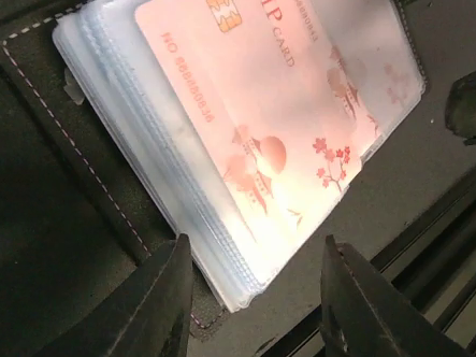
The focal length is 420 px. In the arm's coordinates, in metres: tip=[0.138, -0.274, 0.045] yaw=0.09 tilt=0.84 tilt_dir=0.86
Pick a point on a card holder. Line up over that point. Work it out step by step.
Card holder: at (23, 48)
Spot straight below the gripper: (198, 244)
Offset right in the picture ≈ -0.045 m
Offset up in the picture ≈ 0.050 m
Picture right, in the arm's axes = (cos(yaw), sin(yaw)) = (cos(0.09), sin(0.09)) = (0.996, 0.090)
Picture up, in the arm's axes = (-sin(yaw), cos(yaw)) = (-0.090, 0.996)
Move = offset right × picture right + offset up × picture up = -0.045 × (0.996, 0.090) + 0.050 × (-0.090, 0.996) = (-0.049, 0.046) m
Goal = tip + move = (0.138, -0.274) + (-0.049, 0.046) = (0.089, -0.228) m
Length of the move = √((-0.049)² + 0.046²) = 0.067 m
Lined up before moving (within 0.02 m)? 0.067 ≥ 0.02, so no
